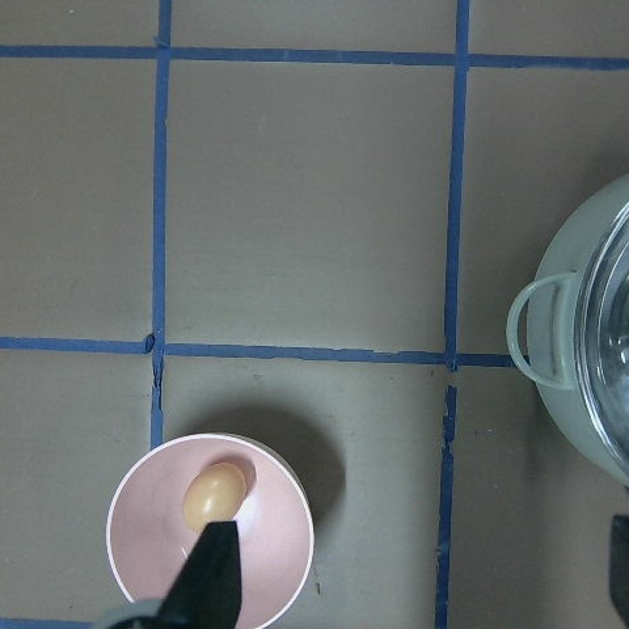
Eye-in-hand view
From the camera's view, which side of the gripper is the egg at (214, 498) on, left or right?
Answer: left
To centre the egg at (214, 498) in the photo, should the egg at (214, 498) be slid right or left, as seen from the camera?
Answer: right
